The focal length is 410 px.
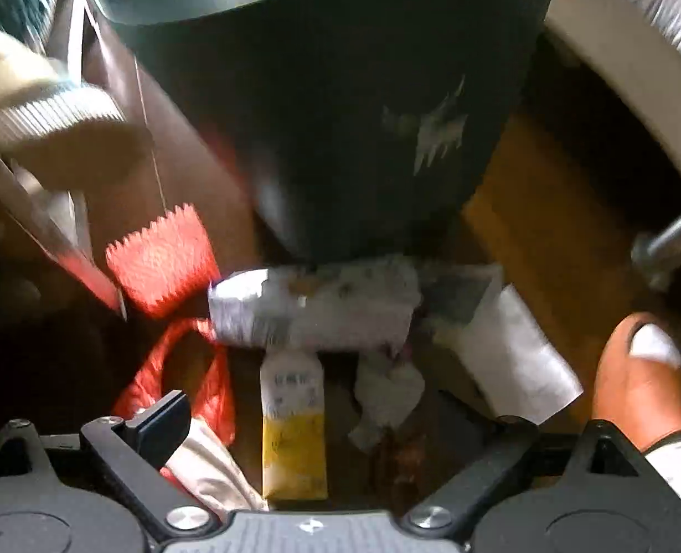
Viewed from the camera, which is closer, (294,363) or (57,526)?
(57,526)

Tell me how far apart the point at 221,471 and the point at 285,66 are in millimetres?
223

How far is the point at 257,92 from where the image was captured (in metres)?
0.120

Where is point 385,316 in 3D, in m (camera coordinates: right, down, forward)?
(0.030, 0.027, 0.280)

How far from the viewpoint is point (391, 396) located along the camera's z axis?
0.287 meters

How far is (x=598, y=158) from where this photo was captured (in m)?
0.439

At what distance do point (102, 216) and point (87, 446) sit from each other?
0.348 m

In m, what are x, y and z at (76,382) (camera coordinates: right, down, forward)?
(-0.220, 0.087, 0.288)

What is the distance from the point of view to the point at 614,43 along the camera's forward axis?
0.838 ft

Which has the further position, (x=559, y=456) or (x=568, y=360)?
(x=568, y=360)

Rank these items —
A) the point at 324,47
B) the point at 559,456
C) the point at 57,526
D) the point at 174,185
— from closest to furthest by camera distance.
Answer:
1. the point at 57,526
2. the point at 559,456
3. the point at 324,47
4. the point at 174,185

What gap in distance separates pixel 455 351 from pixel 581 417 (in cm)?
13.8

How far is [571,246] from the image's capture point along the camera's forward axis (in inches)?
14.93

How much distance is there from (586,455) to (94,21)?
0.792m

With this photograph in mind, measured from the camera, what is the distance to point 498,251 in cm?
36.8

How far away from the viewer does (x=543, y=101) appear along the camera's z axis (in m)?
0.470

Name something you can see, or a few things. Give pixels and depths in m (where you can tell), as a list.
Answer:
- yellow sachet (294,429)
- dark bin (342,94): 0.127 m
- crumpled wrapper (315,308): 0.287 m
- orange slipper (641,382): 0.271 m

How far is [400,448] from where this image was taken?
287 mm
